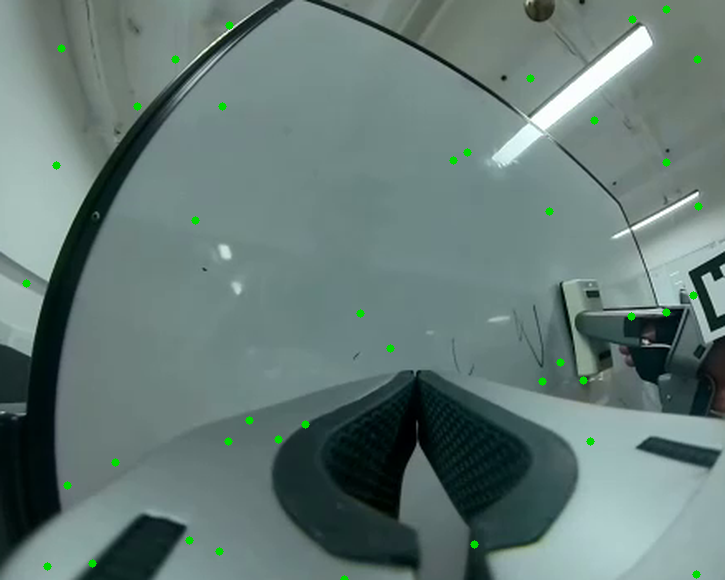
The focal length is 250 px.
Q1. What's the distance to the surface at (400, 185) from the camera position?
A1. Around 20.1 cm

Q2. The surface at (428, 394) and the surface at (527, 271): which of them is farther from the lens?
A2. The surface at (527, 271)

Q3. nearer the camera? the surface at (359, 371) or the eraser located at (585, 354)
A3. The surface at (359, 371)

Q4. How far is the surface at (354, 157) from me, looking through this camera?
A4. Around 19.2 cm

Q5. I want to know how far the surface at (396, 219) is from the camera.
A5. Around 19.0 cm

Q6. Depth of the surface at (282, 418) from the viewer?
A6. Around 7.7 cm

